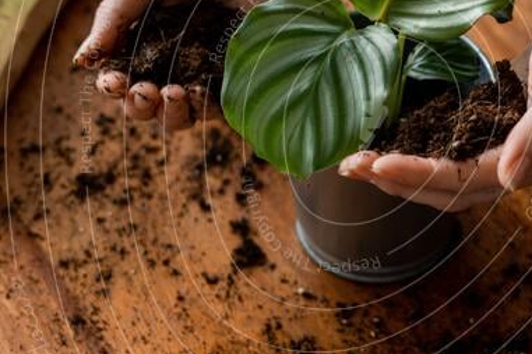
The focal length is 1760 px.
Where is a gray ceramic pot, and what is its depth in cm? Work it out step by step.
Location: (372, 223)
Opposite edges: (302, 243), (453, 215)
Size in pixels = √((453 - 302)² + (243 - 215)²) = 154 px
Physical size ≈ 9.3 cm
Depth = focal length · physical size / size in pixels = 1760 · 9.3 / 154 = 106.3 cm
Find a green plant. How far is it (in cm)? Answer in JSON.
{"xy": [393, 28], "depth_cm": 99.4}
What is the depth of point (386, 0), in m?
0.99
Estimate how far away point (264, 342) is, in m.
1.07
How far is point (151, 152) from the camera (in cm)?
115.2
